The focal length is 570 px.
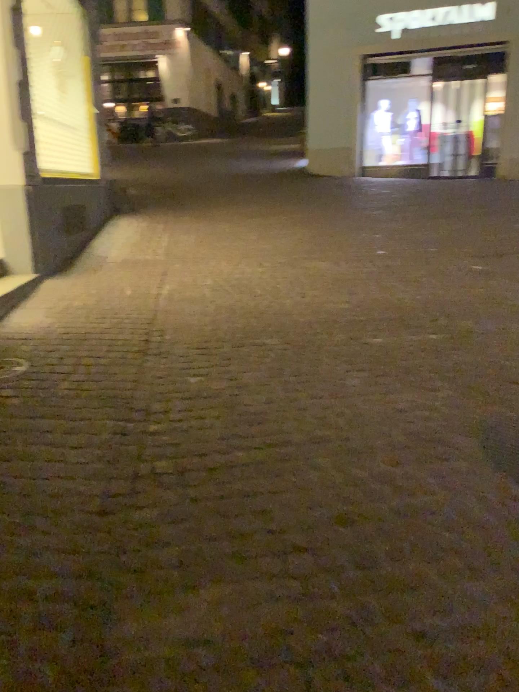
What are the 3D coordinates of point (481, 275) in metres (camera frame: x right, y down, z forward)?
(1.94, -0.55, 5.00)

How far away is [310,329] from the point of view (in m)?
3.86

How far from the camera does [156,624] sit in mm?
1636

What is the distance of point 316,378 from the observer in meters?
3.16

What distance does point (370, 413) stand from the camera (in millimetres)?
2771

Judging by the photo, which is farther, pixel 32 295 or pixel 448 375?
pixel 32 295

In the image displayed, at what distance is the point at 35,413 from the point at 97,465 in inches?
22.3

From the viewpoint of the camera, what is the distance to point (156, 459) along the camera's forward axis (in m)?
2.44

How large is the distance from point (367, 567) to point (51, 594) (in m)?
0.98

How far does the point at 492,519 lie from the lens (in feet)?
6.65

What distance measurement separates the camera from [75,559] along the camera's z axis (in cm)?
187

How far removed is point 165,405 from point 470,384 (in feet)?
5.30

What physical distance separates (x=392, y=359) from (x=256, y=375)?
82 cm

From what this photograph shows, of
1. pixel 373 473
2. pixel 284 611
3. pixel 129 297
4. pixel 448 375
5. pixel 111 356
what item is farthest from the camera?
pixel 129 297

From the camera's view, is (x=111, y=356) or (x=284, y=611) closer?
(x=284, y=611)

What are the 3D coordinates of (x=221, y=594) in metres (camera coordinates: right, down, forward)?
(-0.11, 0.78, 1.73)

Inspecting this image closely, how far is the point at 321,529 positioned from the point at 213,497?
44 cm

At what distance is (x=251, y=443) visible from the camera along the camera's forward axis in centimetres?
255

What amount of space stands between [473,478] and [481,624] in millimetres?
722

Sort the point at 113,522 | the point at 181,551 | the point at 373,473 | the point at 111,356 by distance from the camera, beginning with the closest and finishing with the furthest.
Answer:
the point at 181,551 < the point at 113,522 < the point at 373,473 < the point at 111,356

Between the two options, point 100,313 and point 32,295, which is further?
point 32,295

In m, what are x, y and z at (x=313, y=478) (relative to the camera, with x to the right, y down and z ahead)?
(0.22, 0.56, 2.29)

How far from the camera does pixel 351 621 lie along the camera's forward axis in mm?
1635
